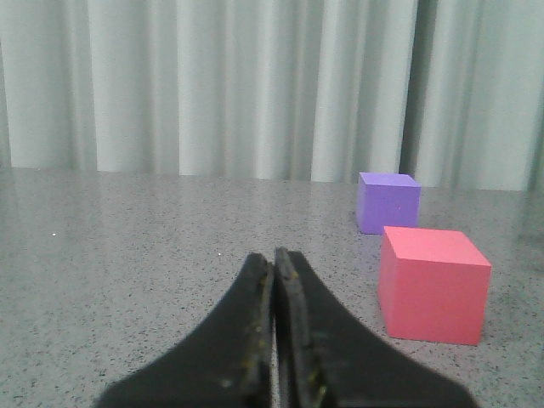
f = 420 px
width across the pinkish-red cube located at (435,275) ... 7.6cm
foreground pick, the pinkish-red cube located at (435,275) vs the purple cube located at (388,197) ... the pinkish-red cube
